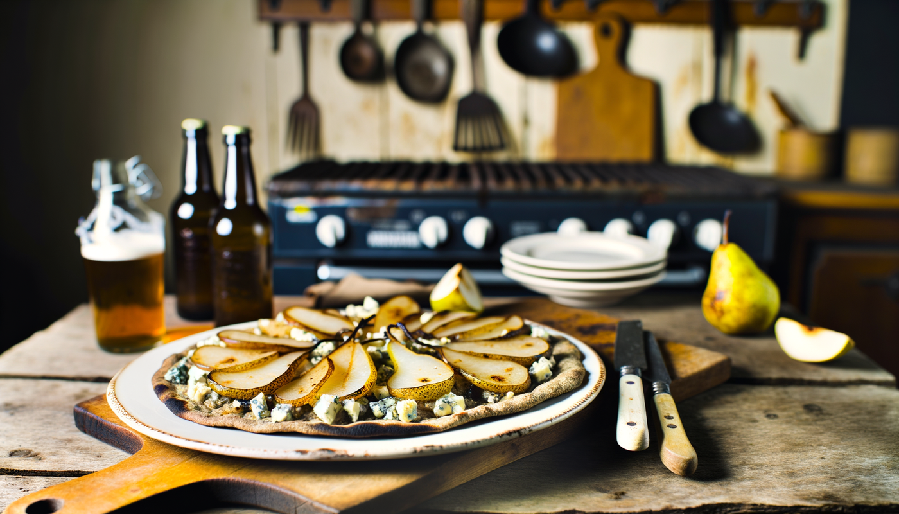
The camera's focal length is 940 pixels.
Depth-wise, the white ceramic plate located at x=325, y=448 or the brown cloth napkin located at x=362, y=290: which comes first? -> I'd say the white ceramic plate.
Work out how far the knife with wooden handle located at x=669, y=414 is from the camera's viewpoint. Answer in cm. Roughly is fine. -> 68 centimetres, roughly.
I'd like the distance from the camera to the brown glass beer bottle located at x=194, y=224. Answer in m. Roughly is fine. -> I'd say 0.94 metres.
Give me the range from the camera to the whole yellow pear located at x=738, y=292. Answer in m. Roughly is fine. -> Its depth is about 0.91 metres.
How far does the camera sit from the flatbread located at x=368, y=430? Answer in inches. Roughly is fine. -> 25 inches.
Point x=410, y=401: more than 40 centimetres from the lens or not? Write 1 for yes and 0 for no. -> 1
